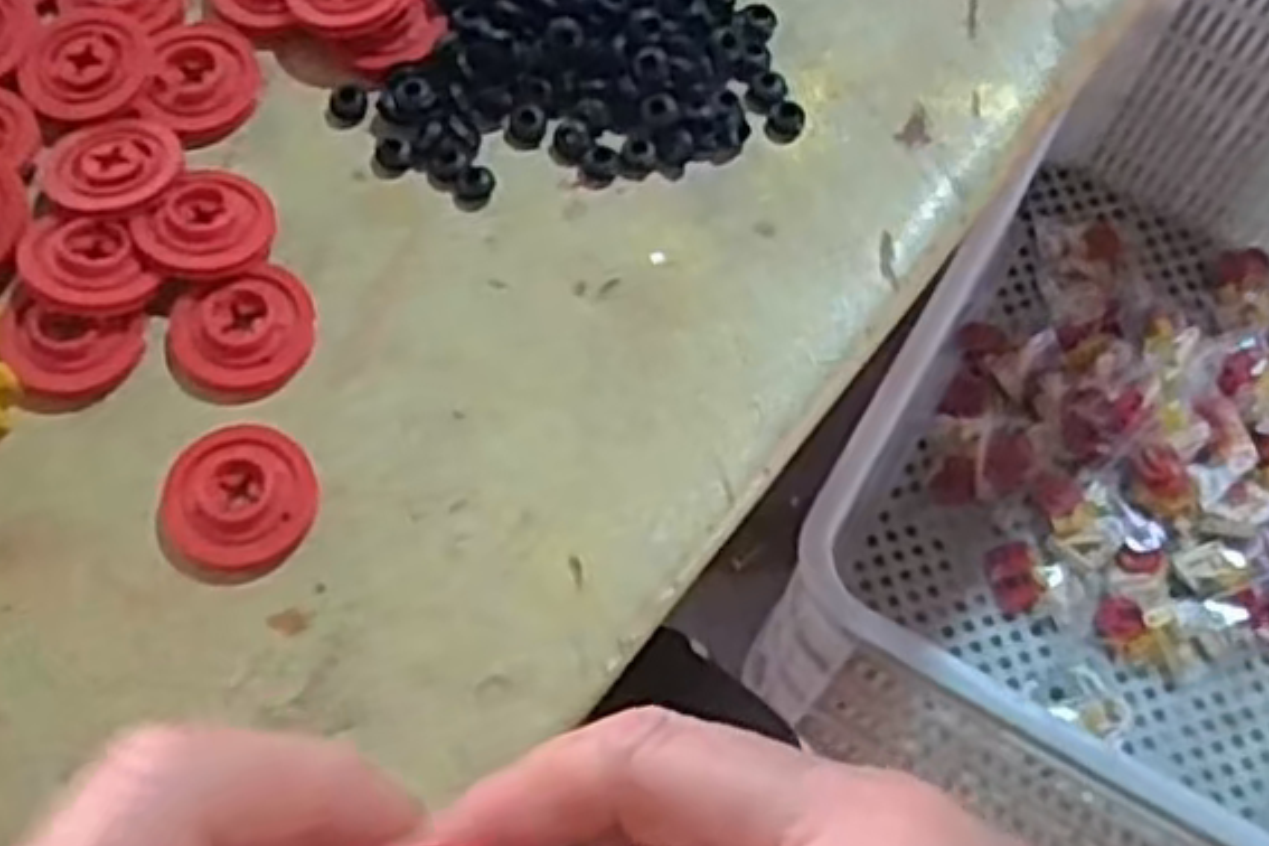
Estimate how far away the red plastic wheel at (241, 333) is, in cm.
32.0
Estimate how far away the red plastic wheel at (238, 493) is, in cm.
30.2
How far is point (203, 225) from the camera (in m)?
0.326
